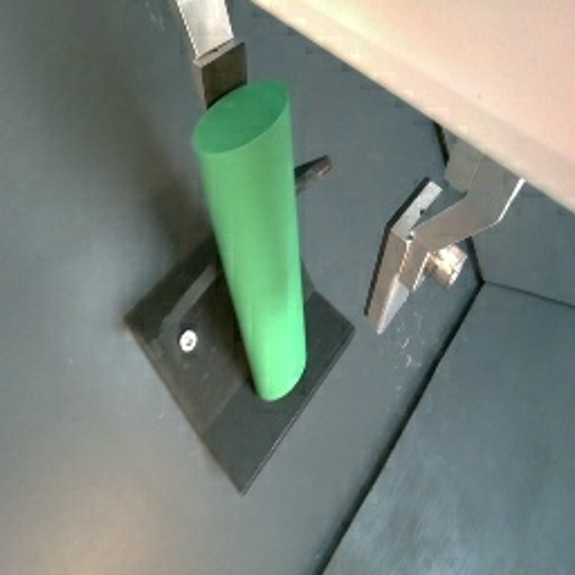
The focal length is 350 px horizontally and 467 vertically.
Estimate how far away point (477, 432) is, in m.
0.34
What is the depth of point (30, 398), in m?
0.19
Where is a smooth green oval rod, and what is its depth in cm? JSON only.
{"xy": [243, 144], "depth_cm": 12.5}
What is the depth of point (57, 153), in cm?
19.0
